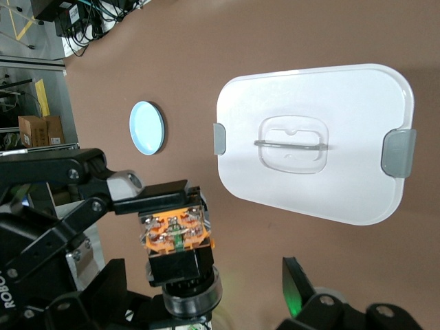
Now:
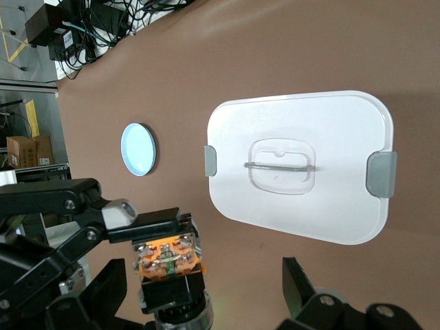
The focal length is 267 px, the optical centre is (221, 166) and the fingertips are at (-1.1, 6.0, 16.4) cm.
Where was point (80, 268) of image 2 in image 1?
[86, 240]
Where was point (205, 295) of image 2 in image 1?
[213, 270]
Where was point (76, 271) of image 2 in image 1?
[83, 243]
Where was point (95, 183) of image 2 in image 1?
[100, 153]
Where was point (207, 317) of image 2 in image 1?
[215, 292]
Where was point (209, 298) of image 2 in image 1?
[218, 273]
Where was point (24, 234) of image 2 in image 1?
[32, 207]
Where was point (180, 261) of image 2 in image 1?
[189, 234]
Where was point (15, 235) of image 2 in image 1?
[21, 205]
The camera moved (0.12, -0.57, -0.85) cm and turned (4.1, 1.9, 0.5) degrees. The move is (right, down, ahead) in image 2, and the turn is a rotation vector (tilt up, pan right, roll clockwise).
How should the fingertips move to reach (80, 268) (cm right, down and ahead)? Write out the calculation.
Same point in image 1: (86, 240)
Lens distortion: small
With the camera's turn undone = (86, 240) rotated by (-4.1, -1.9, -0.5) degrees = (72, 264)
Shift in x = 72 - 80 = -8 px, too small to triangulate
Depth by eye ≈ 15.0 cm
Right of the camera ≈ -8.1 cm
Down from the camera ≈ 5.8 cm
From the fingertips = (right, down, depth) - fingertips = (-8.1, 5.8, 15.0) - (-1.1, 6.0, 16.4) = (-7.0, -0.2, -1.4) cm
Between the fingers? no
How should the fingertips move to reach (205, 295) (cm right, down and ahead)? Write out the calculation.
Same point in image 1: (213, 270)
Lens distortion: small
With the camera's turn undone = (213, 270) rotated by (-4.1, -1.9, -0.5) degrees = (205, 293)
Shift in y = 293 - 295 = -2 px, too small to triangulate
Depth by eye ≈ 15.3 cm
Right of the camera = (x - centre x) × depth / focal length = (205 - 221) × 15.3 / 267 = -0.9 cm
Down from the camera = (y - centre y) × depth / focal length = (295 - 166) × 15.3 / 267 = 7.4 cm
From the fingertips = (right, down, depth) - fingertips = (-0.9, 7.4, 15.3) - (-1.1, 6.0, 16.4) = (0.2, 1.4, -1.1) cm
Between the fingers? maybe
